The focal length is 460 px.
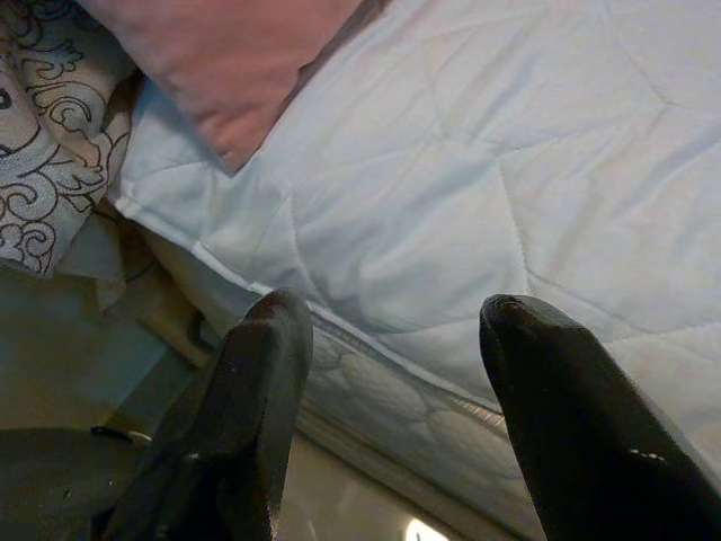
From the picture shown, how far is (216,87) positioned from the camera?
0.823ft

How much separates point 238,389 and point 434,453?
1.049 ft

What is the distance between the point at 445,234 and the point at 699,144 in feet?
0.43

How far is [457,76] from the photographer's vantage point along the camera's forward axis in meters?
0.27

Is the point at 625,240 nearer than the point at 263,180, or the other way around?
the point at 625,240

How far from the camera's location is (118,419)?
796 mm

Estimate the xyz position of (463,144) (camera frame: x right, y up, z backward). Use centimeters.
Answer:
(5.6, 6.7, -24.6)

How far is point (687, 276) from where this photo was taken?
0.20m

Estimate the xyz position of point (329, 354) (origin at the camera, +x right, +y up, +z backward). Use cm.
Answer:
(-2.0, -6.0, -32.4)

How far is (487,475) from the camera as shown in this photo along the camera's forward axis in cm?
31.9

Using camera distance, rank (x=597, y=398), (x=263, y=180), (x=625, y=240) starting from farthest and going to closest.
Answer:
(x=263, y=180) → (x=625, y=240) → (x=597, y=398)

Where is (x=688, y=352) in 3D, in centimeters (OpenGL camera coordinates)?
(13.9, -3.5, -19.3)

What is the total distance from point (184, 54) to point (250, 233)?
3.97 inches

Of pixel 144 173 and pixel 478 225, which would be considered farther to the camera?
pixel 144 173

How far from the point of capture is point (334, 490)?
74.5 centimetres

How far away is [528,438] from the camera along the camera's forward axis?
81 mm

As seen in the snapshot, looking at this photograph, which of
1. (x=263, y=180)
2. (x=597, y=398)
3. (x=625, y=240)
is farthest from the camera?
(x=263, y=180)

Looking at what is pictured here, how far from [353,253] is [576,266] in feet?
0.36

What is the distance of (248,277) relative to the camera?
0.973 feet

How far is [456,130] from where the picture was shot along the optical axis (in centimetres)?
25.0

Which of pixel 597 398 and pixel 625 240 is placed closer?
pixel 597 398

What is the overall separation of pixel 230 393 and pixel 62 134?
0.27 metres

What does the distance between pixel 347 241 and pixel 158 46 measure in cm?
13.7
